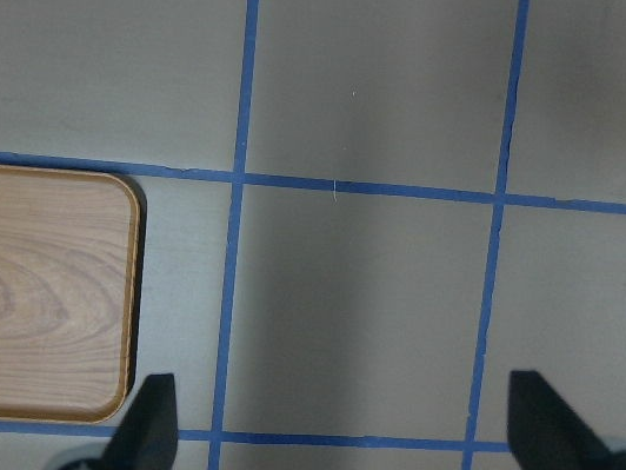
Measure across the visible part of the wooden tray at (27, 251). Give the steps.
Physical size: about 22.3 cm
Edges: (17, 417), (30, 169)
Size in the image = sqrt((30 - 17)^2 + (417 - 169)^2) = 248 px
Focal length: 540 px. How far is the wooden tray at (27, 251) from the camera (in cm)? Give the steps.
Depth = focal length * physical size / size in the image = 540 * 22.3 / 248 = 48.6 cm
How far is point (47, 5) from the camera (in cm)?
46.3
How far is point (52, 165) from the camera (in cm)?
47.3
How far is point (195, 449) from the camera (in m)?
0.502
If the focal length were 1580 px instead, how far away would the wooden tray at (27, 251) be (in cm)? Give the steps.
Depth = focal length * physical size / size in the image = 1580 * 22.3 / 248 = 142.1 cm
